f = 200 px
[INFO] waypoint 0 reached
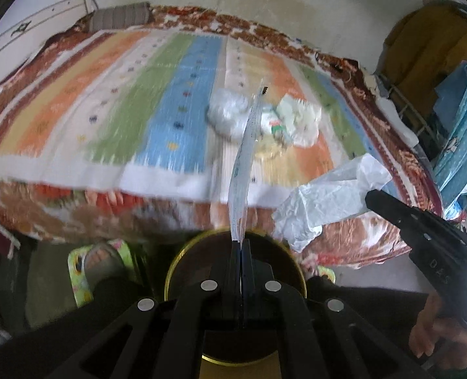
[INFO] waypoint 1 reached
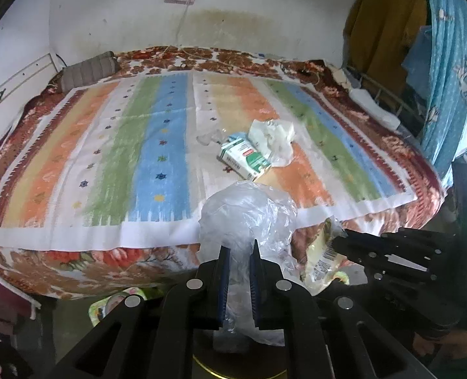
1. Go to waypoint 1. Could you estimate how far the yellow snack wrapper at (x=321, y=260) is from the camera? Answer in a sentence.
The camera is 173 mm from the yellow snack wrapper at (x=321, y=260).
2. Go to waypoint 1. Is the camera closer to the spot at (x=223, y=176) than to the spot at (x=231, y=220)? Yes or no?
no
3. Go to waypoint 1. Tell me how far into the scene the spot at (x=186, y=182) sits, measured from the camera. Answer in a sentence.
Its depth is about 400 mm.
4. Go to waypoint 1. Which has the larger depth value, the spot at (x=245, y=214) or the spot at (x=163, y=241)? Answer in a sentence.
It would be the spot at (x=163, y=241).
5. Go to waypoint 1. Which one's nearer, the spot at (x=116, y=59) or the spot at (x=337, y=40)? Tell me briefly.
The spot at (x=116, y=59), by the look of it.
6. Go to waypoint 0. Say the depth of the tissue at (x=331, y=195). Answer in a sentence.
It's roughly 159 mm from the lens.
